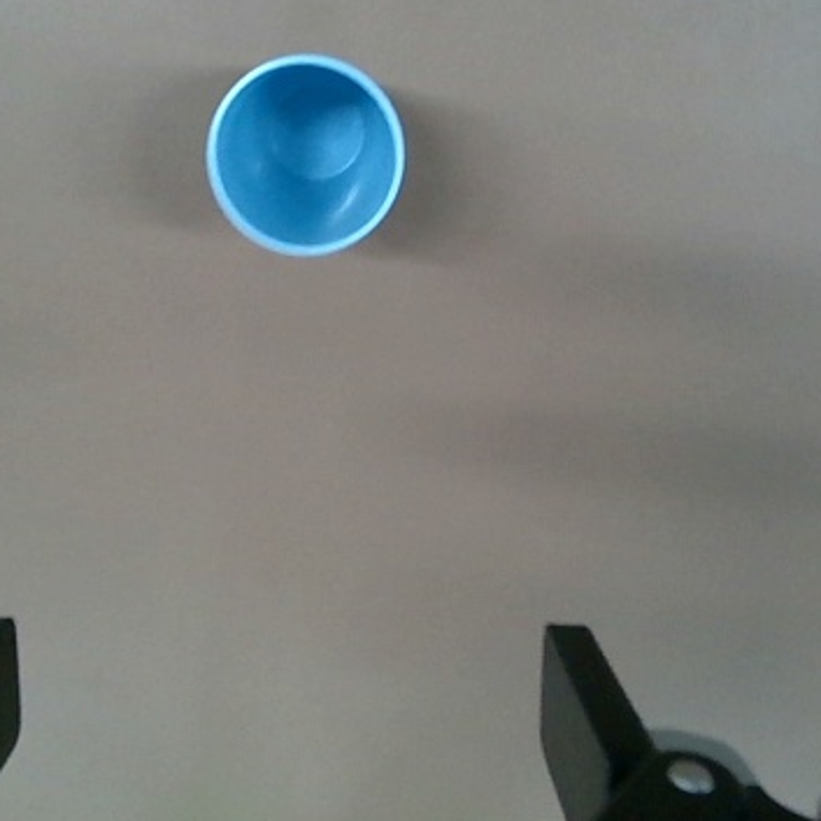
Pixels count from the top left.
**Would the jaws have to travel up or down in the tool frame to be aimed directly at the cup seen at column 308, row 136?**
Up.

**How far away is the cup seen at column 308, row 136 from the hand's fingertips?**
Approximately 33.0 centimetres.

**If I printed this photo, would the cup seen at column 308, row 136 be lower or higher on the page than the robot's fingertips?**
Higher.

